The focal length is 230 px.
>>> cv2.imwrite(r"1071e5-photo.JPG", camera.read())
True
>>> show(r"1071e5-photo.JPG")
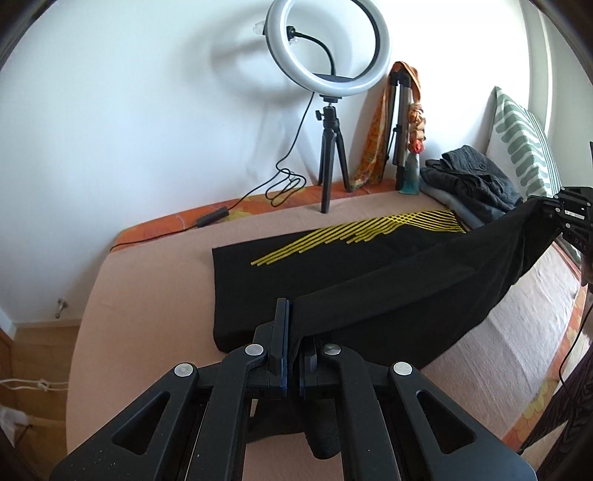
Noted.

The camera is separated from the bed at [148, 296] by 29.2 cm.
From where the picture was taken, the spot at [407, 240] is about 35.3 cm away.
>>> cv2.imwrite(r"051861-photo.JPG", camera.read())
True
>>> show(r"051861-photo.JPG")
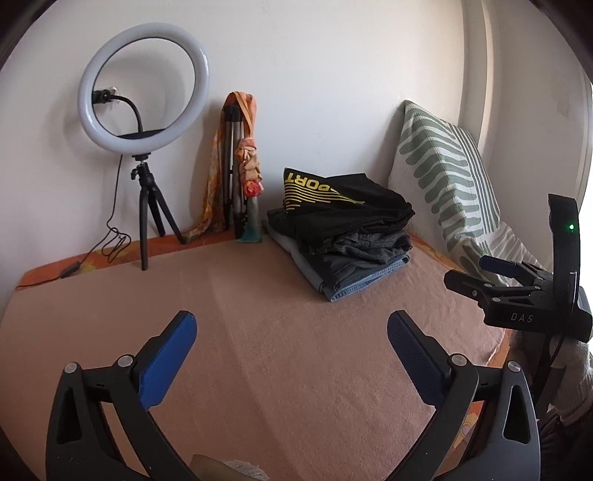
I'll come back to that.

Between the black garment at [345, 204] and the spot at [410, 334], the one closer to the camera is the spot at [410, 334].
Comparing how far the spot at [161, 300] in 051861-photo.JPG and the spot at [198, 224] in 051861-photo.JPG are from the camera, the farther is the spot at [198, 224] in 051861-photo.JPG.
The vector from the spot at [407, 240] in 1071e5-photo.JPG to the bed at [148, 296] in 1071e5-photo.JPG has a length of 43.0 cm.
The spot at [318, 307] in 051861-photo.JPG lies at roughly 35.6 cm from the camera.
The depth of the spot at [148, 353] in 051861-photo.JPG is 6.5 cm.
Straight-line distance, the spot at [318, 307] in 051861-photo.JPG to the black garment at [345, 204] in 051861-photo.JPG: 20.7 cm.
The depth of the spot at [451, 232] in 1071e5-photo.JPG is 36.3 cm.
